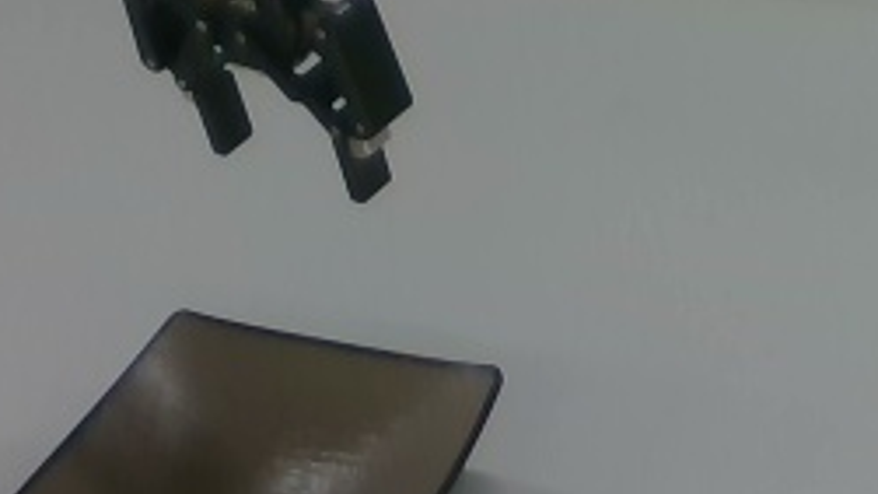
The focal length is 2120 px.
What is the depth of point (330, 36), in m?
0.886
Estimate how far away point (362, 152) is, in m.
0.933
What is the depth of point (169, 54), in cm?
98.9
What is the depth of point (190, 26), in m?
0.937
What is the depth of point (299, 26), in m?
0.906
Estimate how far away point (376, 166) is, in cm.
94.2
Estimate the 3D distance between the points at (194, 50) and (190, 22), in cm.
2.1
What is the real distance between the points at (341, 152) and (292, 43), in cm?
5.6
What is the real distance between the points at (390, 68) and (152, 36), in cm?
13.4
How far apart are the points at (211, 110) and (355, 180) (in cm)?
9.4
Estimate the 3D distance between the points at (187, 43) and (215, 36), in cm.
1.6
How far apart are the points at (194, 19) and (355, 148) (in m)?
0.090
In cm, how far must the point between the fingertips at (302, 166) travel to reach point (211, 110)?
5.1
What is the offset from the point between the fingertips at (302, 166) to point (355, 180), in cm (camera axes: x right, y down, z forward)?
2.9, 0.5, -4.3
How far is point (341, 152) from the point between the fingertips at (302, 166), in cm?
5.6
